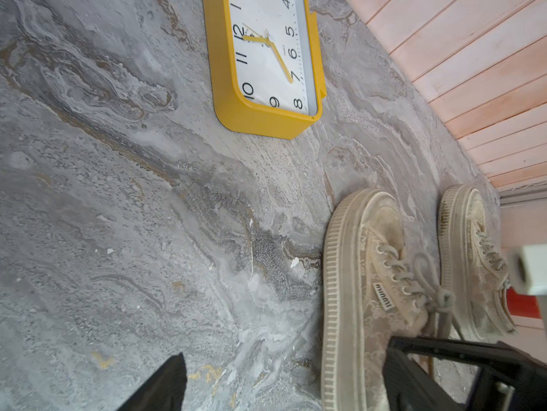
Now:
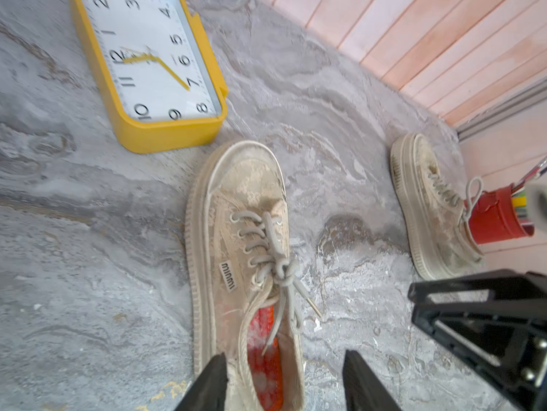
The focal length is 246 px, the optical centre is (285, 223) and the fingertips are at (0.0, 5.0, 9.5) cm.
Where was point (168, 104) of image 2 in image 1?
[270, 90]
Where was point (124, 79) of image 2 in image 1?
[239, 55]
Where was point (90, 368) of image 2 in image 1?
[141, 328]
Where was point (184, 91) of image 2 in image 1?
[286, 83]
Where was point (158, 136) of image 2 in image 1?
[255, 119]
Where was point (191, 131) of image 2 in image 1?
[285, 123]
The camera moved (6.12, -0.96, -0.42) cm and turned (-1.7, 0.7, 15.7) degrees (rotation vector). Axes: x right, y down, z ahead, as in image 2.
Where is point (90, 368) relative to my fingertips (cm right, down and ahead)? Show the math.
Same point in image 1: (141, 328)
Lens distortion: small
Without the rotation = (141, 328) rotated by (1.7, -0.7, -15.7) degrees = (172, 355)
Shift in x = 172 − 90 = 82 px
Pixels from centre = 172 − 285 = -113 px
Depth = (focal length × move right − pixels from centre × move ahead) ÷ shift = (246 × 6.12 − (-113) × (-0.42)) ÷ 82 = (1505.52 − 47.46) ÷ 82 = 1458.06 ÷ 82 = 17.8 cm
Right of the camera ≈ -14.2 cm
Down from the camera ≈ 9.9 cm
Offset = (right, down, depth) − fingertips = (-14.2, 9.9, 17.8) − (0.0, 5.0, 9.5) = (-14.2, 4.9, 8.3) cm
Between the fingers? no
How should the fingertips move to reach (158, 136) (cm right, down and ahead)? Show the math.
Same point in image 1: (255, 119)
Lens distortion: small
Without the rotation = (255, 119) rotated by (1.7, -0.7, -15.7) degrees = (223, 123)
Shift in x = 223 − 158 = 65 px
Pixels from centre = 223 − 285 = -62 px
Depth = (focal length × move right − pixels from centre × move ahead) ÷ shift = (246 × 6.12 − (-62) × (-0.42)) ÷ 65 = (1505.52 − 26.04) ÷ 65 = 1479.48 ÷ 65 = 22.8 cm
Right of the camera ≈ -11.8 cm
Down from the camera ≈ -7.5 cm
Offset = (right, down, depth) − fingertips = (-11.8, -7.5, 22.8) − (0.0, 5.0, 9.5) = (-11.8, -12.5, 13.3) cm
Between the fingers? no
